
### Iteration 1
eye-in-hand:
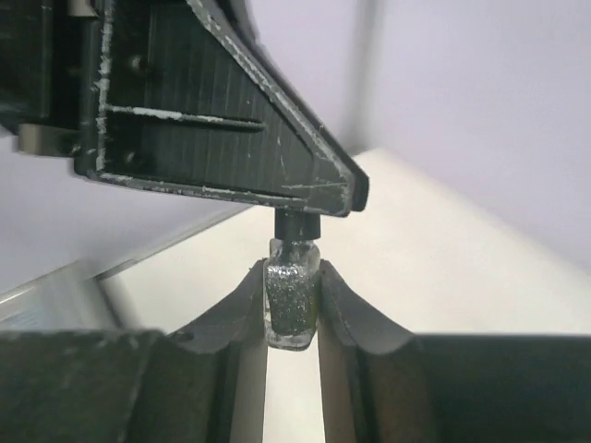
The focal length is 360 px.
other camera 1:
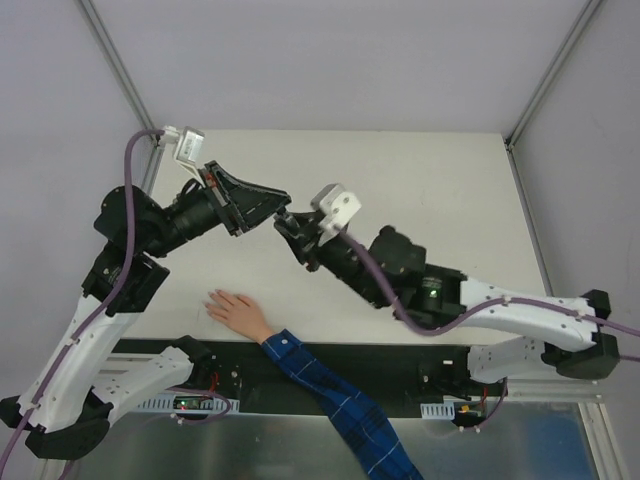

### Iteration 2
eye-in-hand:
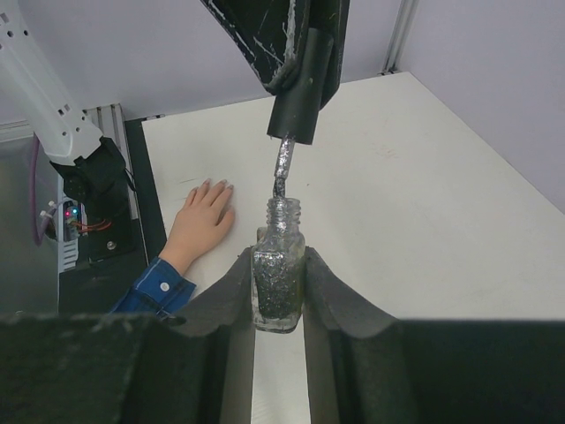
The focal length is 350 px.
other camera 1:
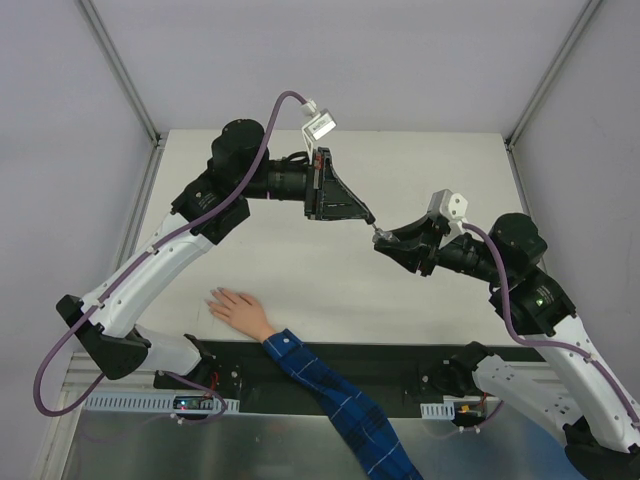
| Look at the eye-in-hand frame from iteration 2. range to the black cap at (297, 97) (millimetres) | 112 |
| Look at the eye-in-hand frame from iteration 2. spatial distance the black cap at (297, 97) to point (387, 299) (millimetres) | 466 |
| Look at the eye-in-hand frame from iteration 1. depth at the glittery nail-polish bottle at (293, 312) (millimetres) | 119 |
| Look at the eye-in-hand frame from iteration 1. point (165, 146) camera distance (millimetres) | 117 |
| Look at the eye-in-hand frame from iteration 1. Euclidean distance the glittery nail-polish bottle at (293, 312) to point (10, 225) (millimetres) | 659 |
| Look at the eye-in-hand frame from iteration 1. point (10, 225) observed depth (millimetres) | 583 |
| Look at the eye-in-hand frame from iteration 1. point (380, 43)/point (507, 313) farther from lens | point (380, 43) |
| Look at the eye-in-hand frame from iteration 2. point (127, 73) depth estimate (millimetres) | 732 |
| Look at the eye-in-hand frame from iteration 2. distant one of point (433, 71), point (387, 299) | point (433, 71) |
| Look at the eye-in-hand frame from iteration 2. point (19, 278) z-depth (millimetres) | 507 |
